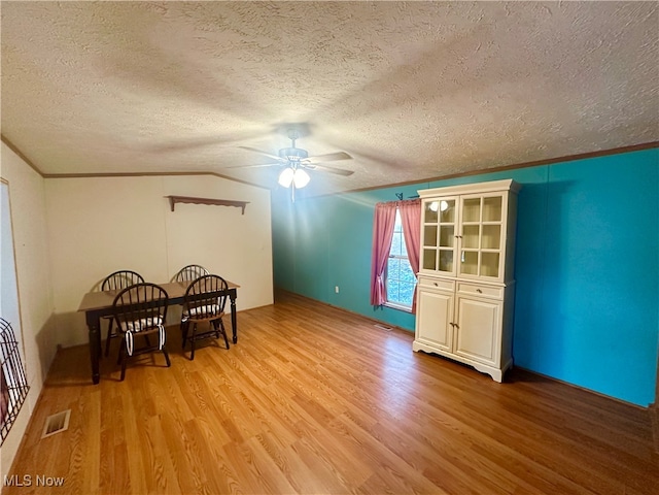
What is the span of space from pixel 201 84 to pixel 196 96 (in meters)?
0.18

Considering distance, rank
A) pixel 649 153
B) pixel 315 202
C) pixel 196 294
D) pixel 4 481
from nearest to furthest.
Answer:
pixel 4 481, pixel 649 153, pixel 196 294, pixel 315 202

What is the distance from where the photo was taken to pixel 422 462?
171 cm

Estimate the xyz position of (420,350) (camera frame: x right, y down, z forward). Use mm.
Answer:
(1099, 1236, 3227)

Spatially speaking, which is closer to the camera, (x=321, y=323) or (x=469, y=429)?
(x=469, y=429)

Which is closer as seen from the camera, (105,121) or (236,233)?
(105,121)

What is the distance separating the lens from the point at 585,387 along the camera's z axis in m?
2.46

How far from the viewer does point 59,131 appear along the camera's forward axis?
6.86ft

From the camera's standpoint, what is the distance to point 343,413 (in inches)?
85.4

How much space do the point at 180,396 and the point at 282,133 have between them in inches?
99.3

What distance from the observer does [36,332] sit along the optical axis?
8.29ft

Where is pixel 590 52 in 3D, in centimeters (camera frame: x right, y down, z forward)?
(120, -90, 123)

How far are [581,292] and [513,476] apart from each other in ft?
5.75

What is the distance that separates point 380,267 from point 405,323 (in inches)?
34.7

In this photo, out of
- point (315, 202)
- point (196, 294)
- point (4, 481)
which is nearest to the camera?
point (4, 481)

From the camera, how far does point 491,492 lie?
1.52 m

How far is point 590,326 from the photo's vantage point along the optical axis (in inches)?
94.8

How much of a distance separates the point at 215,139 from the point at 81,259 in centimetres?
258

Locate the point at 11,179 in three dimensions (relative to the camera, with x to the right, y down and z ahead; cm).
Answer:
(-253, -54, 213)

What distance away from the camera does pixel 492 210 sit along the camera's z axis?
106 inches

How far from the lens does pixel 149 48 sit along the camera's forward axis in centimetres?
124

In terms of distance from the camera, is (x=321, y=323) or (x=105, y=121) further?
(x=321, y=323)

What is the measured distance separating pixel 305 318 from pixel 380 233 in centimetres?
188
